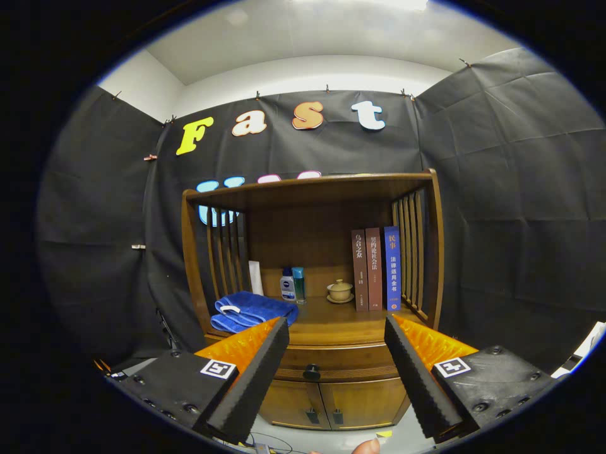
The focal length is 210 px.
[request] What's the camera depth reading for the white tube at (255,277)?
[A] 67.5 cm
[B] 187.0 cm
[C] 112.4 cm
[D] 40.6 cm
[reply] A
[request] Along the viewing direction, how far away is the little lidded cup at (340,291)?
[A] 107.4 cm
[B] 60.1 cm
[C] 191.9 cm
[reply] B
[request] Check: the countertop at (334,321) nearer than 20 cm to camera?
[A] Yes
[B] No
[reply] B
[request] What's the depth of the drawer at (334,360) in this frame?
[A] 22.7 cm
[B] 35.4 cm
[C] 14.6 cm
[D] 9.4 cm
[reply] B
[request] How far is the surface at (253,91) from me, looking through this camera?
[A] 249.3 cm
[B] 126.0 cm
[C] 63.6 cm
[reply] B
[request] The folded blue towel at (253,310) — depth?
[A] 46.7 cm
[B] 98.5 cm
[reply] A
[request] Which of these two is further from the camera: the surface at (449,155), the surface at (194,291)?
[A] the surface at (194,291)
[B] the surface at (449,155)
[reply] B
